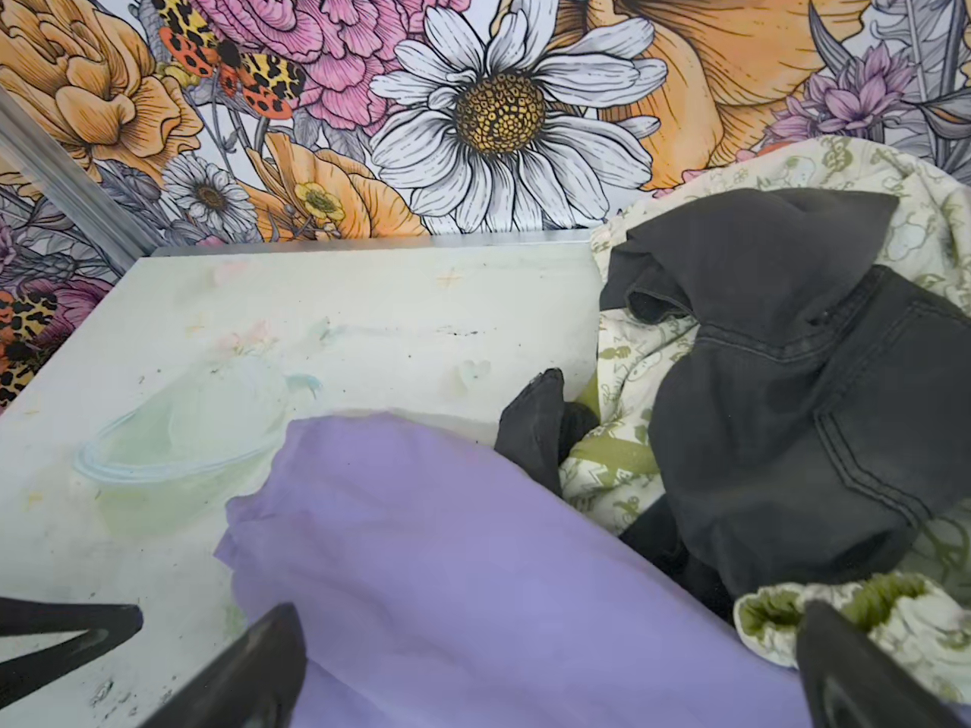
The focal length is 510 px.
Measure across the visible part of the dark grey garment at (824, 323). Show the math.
Real span ≈ 22.3 cm
Edges: (770, 192), (913, 538)
Span in pixels = √((913 − 770)² + (538 − 192)²) = 374 px
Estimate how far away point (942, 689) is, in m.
0.189
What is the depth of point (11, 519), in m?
0.507
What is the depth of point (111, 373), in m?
0.610
